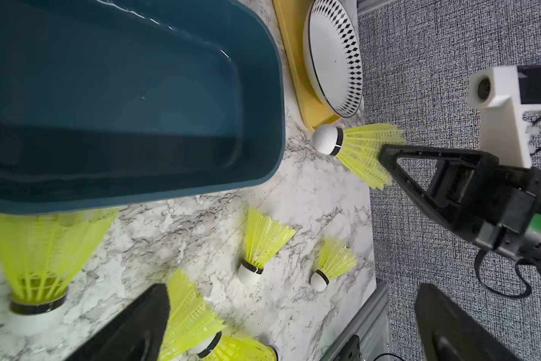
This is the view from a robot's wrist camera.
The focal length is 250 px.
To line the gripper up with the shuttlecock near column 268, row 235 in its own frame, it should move 2 centimeters left and 12 centimeters down.
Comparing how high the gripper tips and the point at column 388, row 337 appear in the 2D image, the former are higher.
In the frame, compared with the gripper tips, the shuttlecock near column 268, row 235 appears higher.
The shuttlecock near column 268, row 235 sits 28 centimeters from the camera.
